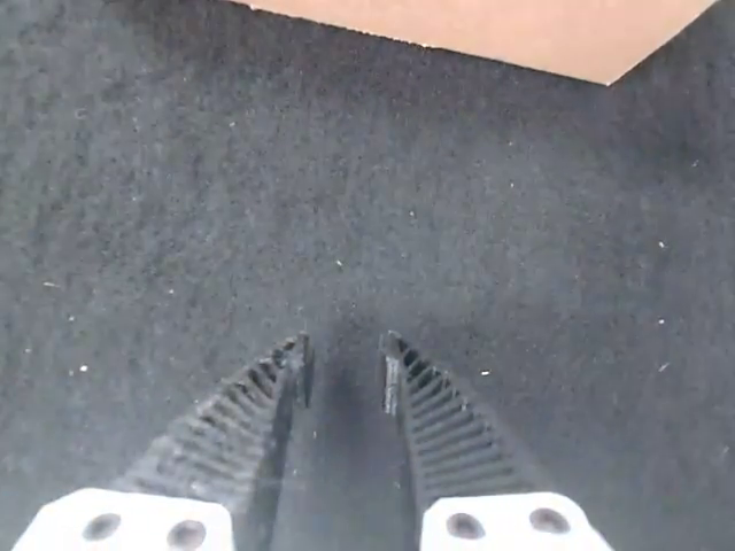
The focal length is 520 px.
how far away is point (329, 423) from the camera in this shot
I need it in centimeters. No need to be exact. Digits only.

14

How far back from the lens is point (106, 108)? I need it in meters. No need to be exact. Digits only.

0.14

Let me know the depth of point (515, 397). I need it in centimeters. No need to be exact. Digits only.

14

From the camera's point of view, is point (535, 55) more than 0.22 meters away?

no

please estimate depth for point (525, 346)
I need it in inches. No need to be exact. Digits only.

6

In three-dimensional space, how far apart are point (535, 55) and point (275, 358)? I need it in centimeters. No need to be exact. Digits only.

10

